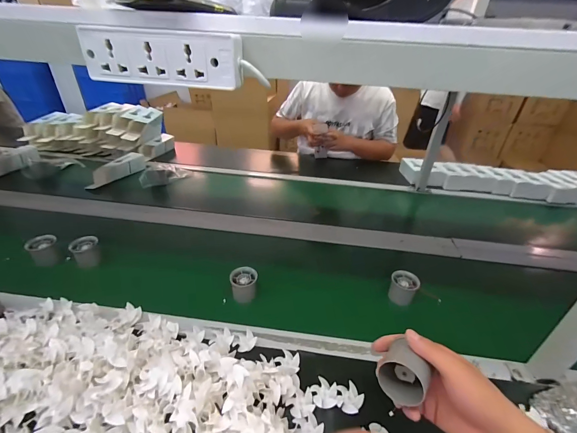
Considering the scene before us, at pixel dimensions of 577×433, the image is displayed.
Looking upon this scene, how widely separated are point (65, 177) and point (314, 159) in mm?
1056

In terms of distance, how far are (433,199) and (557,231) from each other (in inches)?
19.27

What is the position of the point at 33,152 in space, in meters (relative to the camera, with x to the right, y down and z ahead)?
(-0.970, -0.243, 1.076)

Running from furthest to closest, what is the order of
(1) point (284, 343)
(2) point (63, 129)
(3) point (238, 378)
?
1. (2) point (63, 129)
2. (1) point (284, 343)
3. (3) point (238, 378)

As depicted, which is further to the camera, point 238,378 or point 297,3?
point 238,378

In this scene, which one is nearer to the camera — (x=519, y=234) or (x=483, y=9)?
(x=483, y=9)

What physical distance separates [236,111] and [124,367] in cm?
268.6

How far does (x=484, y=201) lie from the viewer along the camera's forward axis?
44.13 inches

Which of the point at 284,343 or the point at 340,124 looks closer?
the point at 284,343

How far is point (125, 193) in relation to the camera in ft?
3.488

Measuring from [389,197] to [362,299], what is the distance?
0.576m

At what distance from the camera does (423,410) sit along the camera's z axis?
335 mm

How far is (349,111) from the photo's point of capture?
1.300 metres

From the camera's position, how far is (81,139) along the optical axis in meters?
1.159

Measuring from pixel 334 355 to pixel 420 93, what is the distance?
1953 mm

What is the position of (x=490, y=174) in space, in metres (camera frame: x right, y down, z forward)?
(0.799, -0.164, 1.110)

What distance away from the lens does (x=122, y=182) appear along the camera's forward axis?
1.050 meters

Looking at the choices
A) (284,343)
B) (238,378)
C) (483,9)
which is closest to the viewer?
(238,378)

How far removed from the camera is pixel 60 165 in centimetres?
104.0

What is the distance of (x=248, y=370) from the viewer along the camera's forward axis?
429 millimetres

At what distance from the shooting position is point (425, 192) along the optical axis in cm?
110.0

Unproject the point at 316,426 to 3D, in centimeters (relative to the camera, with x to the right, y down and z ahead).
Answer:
(4.0, 29.9, 40.1)

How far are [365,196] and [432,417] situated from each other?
3.127 feet
